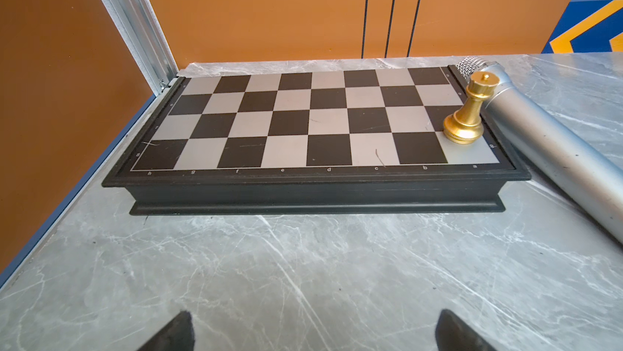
### How far apart are the fingertips and the silver metal microphone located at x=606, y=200 in cm? Answer in a sentence.
That's about 22.3 centimetres.

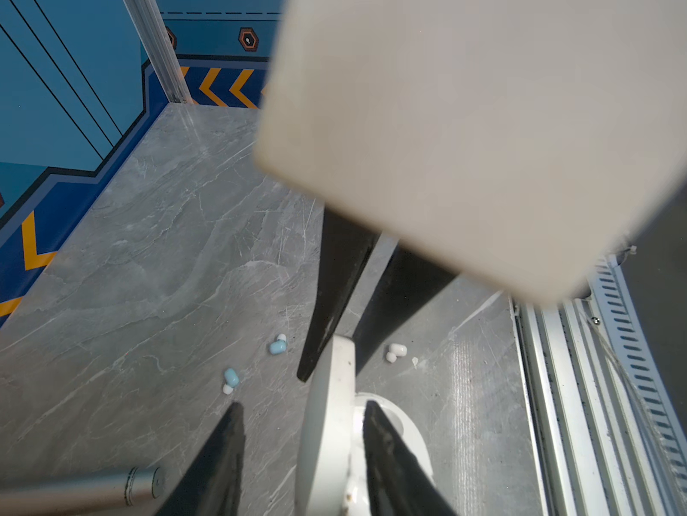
### How far apart are the fingertips and the lid located at x=335, y=414 in cm? Answer in a sentence.
That's about 1.4 centimetres.

